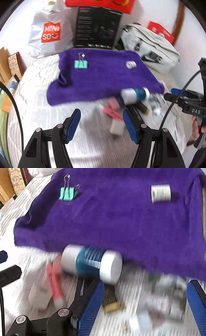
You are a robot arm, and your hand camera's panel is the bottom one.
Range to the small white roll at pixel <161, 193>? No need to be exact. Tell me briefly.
The small white roll at pixel <161, 193> is at a depth of 23cm.
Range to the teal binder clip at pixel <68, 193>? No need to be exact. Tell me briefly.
The teal binder clip at pixel <68, 193> is at a depth of 32cm.
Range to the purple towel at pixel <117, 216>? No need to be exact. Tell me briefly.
The purple towel at pixel <117, 216> is at a depth of 26cm.
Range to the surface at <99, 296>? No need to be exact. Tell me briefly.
The surface at <99, 296> is at a depth of 11cm.
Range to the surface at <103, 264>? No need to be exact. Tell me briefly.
The surface at <103, 264> is at a depth of 18cm.
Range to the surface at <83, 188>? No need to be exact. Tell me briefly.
The surface at <83, 188> is at a depth of 34cm.
